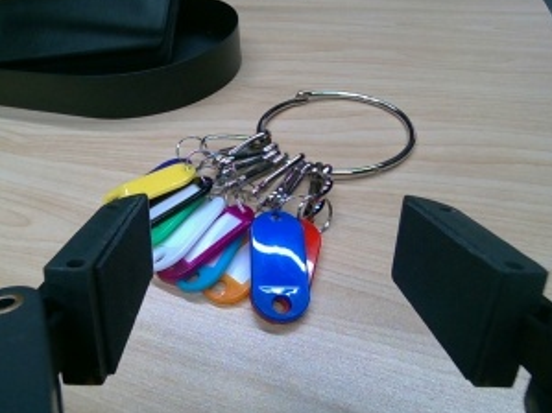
| direct distance the tags at pixel (220, 236)–point (525, 168) | 15.5 cm. |
| direct distance point (106, 104)–point (233, 271) | 15.9 cm. |
| direct distance point (338, 48)–point (370, 306) | 23.7 cm. |
| direct distance point (52, 209)–point (292, 246) | 12.5 cm. |
| more remote of point (52, 209) and point (292, 246) | Point (52, 209). |
